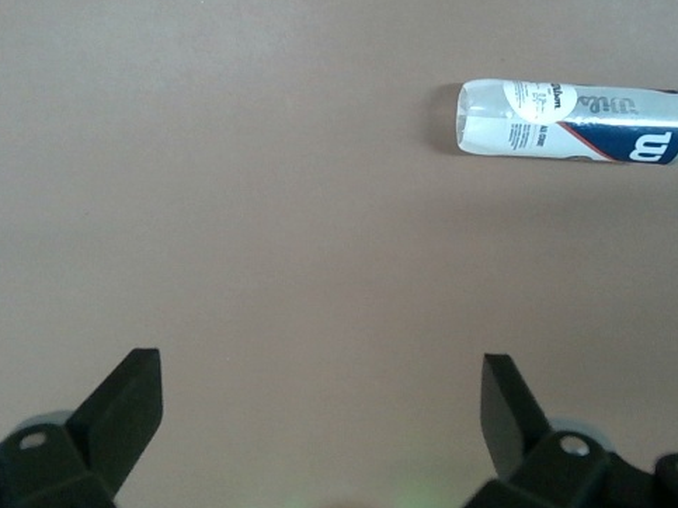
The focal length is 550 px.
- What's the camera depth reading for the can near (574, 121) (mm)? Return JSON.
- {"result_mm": 507}
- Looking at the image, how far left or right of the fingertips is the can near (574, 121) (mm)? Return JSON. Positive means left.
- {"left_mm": -213}
